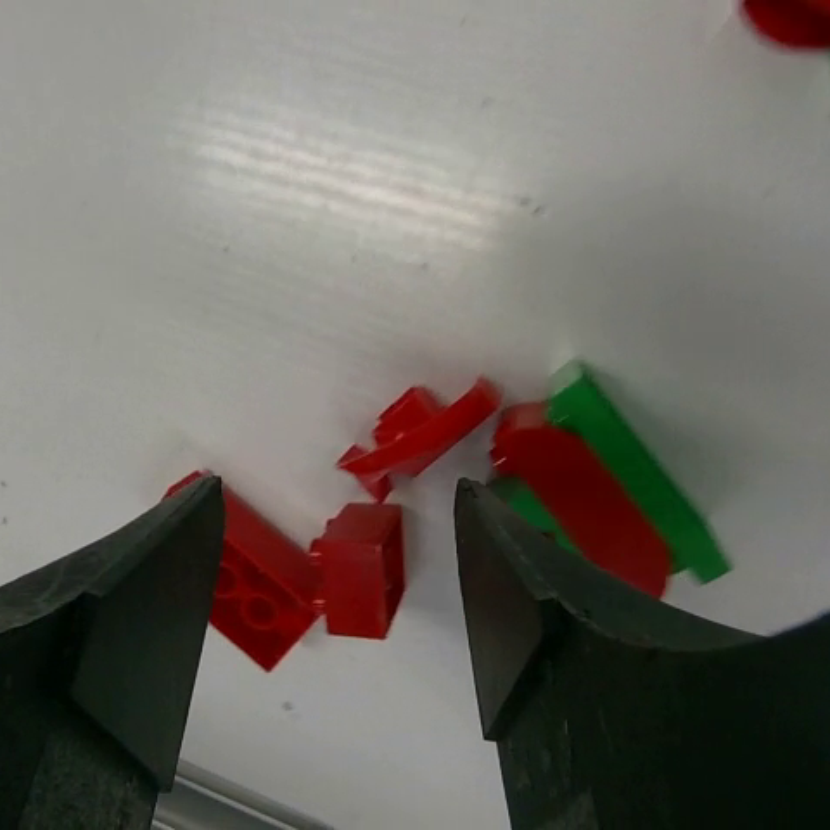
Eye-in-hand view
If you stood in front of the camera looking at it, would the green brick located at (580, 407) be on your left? Yes
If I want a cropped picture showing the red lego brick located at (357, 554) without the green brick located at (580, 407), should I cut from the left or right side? Right
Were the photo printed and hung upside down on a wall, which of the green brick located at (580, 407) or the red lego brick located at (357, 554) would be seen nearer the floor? The green brick
